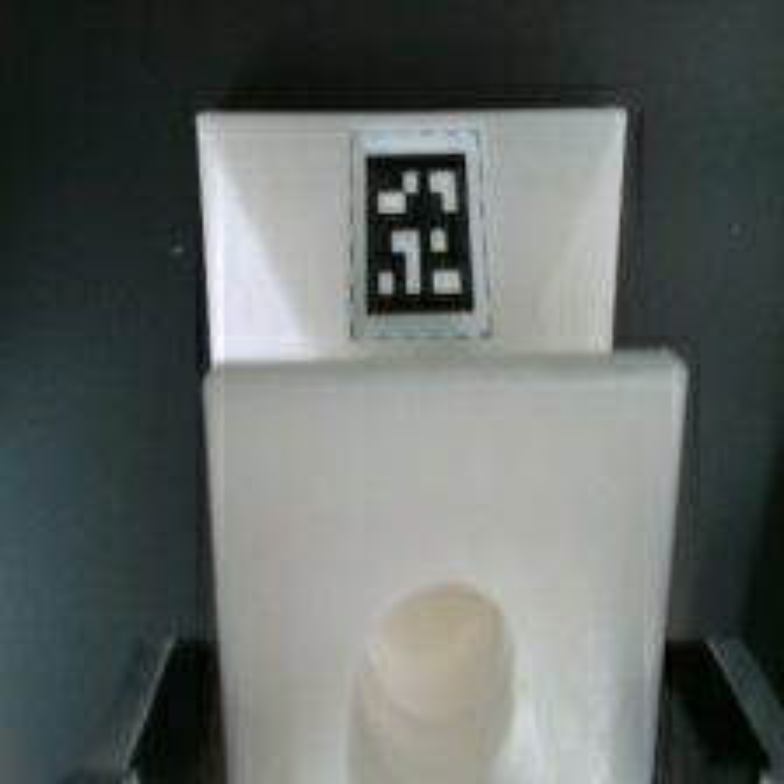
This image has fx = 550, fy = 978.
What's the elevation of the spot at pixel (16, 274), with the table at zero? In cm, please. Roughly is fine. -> About 0 cm
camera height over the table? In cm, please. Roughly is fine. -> About 13 cm
